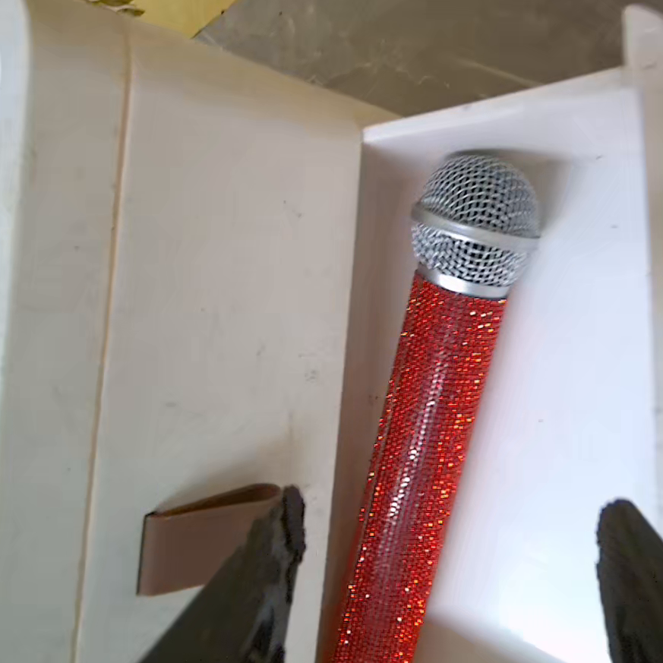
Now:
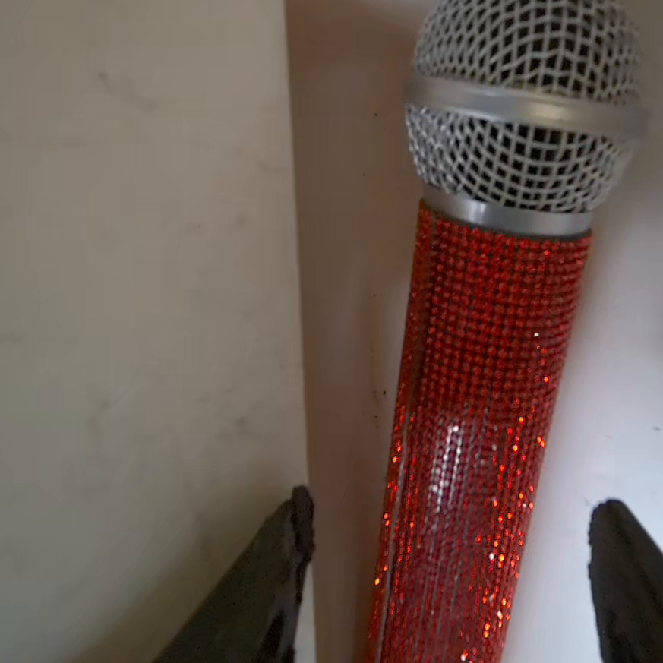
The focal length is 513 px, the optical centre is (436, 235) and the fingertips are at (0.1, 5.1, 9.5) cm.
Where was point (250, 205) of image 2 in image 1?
[333, 262]
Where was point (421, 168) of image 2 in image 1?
[417, 254]
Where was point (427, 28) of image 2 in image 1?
[427, 185]
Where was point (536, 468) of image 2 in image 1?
[467, 438]
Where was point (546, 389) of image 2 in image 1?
[476, 387]
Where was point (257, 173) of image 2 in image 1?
[338, 247]
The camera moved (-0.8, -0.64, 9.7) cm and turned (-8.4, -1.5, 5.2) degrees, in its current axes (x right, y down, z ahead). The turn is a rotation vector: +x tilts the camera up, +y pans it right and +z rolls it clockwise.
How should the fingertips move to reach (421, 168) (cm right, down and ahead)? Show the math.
Same point in image 1: (417, 254)
Lens distortion: small, but non-square pixels can throw off triangulation
Estimated depth ≈ 11.9 cm
Right of the camera ≈ -0.3 cm
Down from the camera ≈ -1.4 cm
From the fingertips = (right, down, depth) - fingertips = (-0.3, -1.4, 11.9) - (0.1, 5.1, 9.5) = (-0.4, -6.5, 2.4) cm
Between the fingers? no
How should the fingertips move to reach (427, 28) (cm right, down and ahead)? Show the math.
Same point in image 1: (427, 185)
Lens distortion: small, but non-square pixels can throw off triangulation
Estimated depth ≈ 11.0 cm
Right of the camera ≈ -0.2 cm
Down from the camera ≈ -4.2 cm
From the fingertips = (right, down, depth) - fingertips = (-0.2, -4.2, 11.0) - (0.1, 5.1, 9.5) = (-0.3, -9.3, 1.5) cm
Between the fingers? no
